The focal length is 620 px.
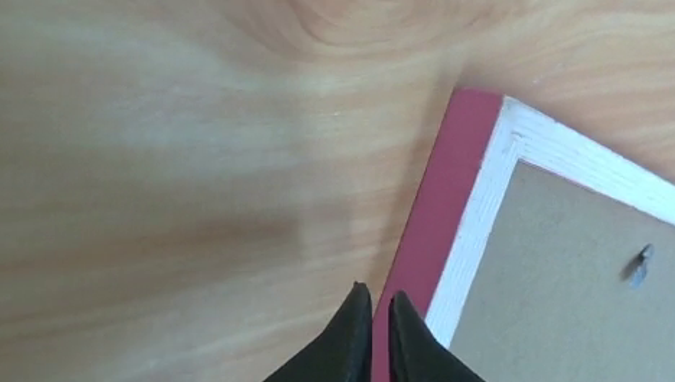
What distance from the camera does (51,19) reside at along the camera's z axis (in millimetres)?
124

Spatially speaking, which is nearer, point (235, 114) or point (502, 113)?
point (235, 114)

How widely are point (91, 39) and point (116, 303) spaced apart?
58 millimetres

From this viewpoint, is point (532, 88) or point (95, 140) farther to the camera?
point (532, 88)

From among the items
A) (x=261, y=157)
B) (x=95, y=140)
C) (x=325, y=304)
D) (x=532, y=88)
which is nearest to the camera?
(x=95, y=140)

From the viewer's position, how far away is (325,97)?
162 millimetres

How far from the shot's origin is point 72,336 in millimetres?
140

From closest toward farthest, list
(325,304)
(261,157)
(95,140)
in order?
1. (95,140)
2. (261,157)
3. (325,304)

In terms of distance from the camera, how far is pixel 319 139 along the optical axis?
0.538 ft

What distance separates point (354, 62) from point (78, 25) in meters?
0.067

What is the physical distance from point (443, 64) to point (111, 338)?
0.115m

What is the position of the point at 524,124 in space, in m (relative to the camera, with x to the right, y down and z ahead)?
(0.054, -0.019, 0.179)

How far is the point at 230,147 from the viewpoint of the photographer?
5.92 inches

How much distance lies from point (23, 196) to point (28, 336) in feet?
0.100

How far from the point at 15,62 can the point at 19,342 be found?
0.058 m

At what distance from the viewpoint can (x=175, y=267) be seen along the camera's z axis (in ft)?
0.491

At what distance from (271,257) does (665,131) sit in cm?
19.2

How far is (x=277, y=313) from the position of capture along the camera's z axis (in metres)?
0.169

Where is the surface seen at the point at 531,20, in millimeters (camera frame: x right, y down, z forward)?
(62, -55, 198)

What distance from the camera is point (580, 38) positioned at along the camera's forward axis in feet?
0.702

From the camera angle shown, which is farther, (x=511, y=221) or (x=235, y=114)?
(x=511, y=221)

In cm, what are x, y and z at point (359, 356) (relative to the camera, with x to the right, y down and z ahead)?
(0.4, 2.7, 10.1)

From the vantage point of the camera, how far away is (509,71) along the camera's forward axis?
19.8cm
